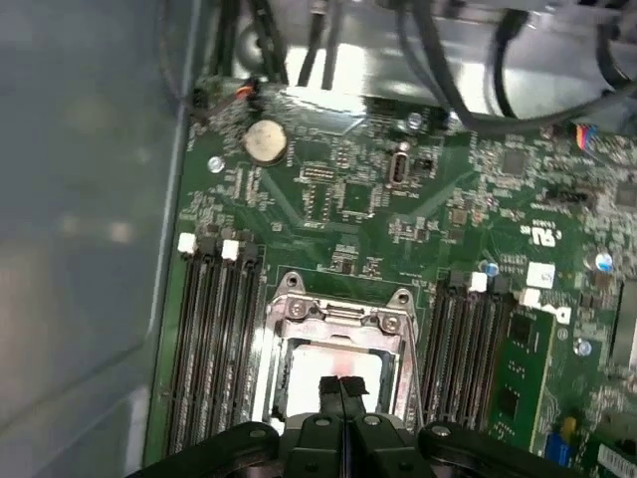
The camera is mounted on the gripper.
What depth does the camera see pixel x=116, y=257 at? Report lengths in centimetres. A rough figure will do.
15 centimeters.

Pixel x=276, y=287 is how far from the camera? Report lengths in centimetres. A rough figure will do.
20 centimeters.

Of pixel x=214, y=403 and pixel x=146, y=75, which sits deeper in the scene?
Pixel x=214, y=403.

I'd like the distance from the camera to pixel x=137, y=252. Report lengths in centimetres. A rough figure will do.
17 centimeters.

